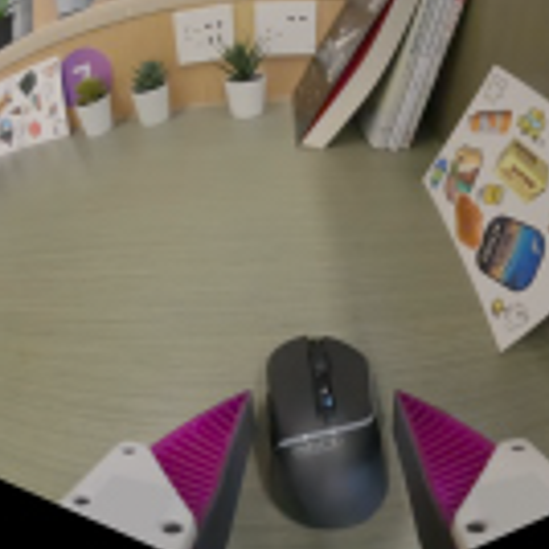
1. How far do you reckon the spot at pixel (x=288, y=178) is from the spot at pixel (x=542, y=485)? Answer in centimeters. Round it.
The distance is about 34cm.
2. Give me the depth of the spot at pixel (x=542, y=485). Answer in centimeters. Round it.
It's 6cm away.
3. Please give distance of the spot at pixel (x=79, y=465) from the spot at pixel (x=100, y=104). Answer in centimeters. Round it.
My estimate is 48cm.
